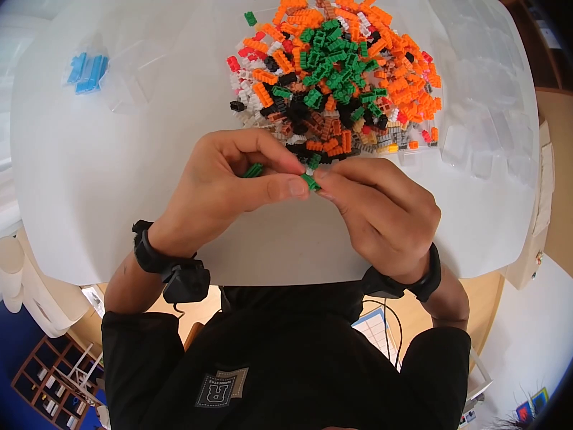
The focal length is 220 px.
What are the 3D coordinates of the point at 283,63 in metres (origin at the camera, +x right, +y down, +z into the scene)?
(0.000, -0.120, 0.145)

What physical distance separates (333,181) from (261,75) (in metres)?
0.101

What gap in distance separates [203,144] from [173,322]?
10.98 inches

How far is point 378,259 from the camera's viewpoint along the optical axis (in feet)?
0.524

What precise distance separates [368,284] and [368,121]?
169mm

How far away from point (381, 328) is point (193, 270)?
4.939 ft

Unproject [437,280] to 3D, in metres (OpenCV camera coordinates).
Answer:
(0.163, 0.069, 0.186)

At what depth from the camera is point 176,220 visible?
0.153 metres

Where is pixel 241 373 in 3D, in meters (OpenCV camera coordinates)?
(-0.050, 0.194, 0.213)

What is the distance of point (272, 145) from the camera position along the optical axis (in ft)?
0.507

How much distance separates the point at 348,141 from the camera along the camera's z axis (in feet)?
0.619

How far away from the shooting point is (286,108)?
166mm

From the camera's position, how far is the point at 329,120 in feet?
0.572

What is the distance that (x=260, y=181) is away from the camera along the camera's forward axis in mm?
152

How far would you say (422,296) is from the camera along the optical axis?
0.611 feet

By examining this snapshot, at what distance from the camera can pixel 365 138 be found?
195 mm
